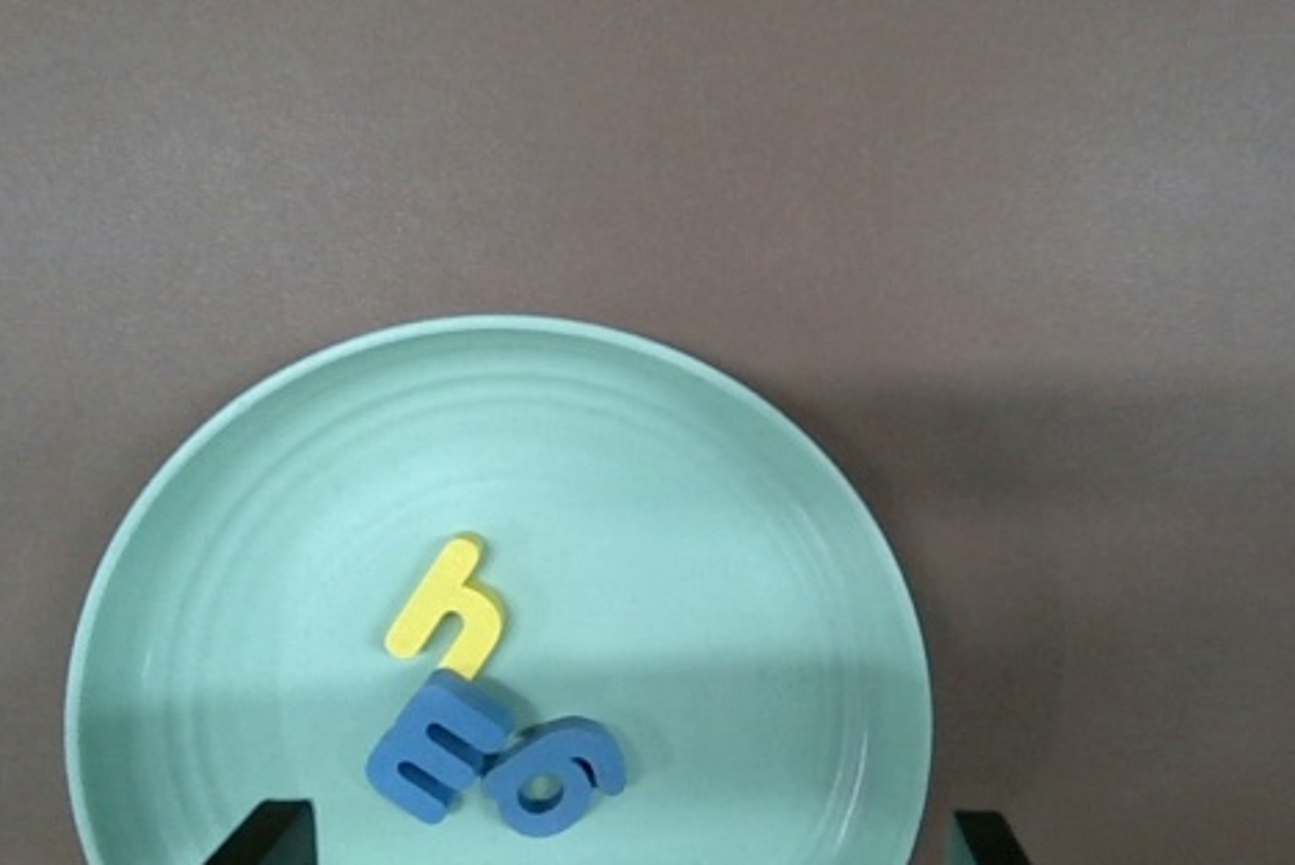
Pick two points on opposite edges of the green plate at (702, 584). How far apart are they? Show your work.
Physical size ≈ 19.8 cm
Opposite edges: (67, 713), (929, 713)
Apparent size = 929 − 67 = 862 px
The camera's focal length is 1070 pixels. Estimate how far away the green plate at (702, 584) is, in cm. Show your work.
Distance from the camera = focal length × physical size ÷ apparent size = 1070 × 19.8 ÷ 862 = 24.6 cm
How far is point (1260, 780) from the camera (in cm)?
29.3
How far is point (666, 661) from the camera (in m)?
0.27
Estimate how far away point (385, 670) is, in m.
0.27
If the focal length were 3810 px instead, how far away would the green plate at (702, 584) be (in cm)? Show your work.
Distance from the camera = focal length × physical size ÷ apparent size = 3810 × 19.8 ÷ 862 = 87.5 cm
